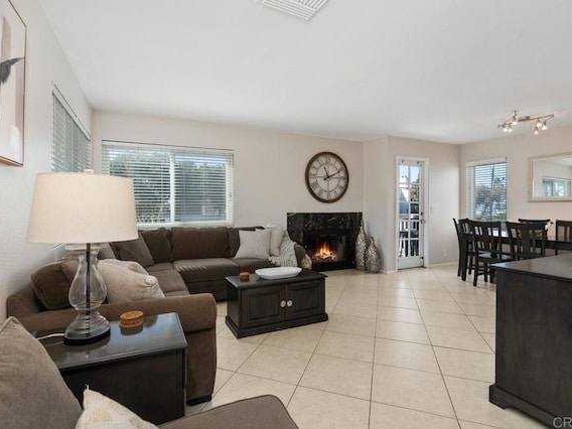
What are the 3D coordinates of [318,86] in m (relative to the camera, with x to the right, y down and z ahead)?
(0.34, -1.35, 3.20)

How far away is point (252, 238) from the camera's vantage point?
433 centimetres

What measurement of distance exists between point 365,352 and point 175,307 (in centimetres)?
157

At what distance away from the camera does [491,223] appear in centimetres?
429

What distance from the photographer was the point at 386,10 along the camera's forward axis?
1972mm

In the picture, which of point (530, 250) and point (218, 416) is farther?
point (530, 250)

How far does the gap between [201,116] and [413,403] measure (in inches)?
157

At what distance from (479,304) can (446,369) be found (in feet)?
5.97

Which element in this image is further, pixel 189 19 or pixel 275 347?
pixel 275 347

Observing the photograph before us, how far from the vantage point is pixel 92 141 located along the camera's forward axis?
3916 millimetres

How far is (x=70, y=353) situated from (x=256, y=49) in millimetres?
2364

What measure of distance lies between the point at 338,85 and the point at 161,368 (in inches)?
117

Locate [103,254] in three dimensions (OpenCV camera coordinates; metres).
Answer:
(-1.65, 0.36, 2.70)

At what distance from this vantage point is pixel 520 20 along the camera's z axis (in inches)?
82.2

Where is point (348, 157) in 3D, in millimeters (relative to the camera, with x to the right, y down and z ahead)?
(1195, -1083, 5784)

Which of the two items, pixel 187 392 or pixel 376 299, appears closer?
pixel 187 392

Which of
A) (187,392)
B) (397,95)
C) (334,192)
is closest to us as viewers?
(187,392)

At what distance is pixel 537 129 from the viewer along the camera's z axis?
14.1ft

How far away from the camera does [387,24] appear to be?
213 cm

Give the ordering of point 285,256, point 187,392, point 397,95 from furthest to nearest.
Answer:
point 285,256 > point 397,95 > point 187,392

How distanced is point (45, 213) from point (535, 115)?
5406 mm

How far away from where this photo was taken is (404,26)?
2.15 metres

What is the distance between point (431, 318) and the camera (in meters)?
3.19
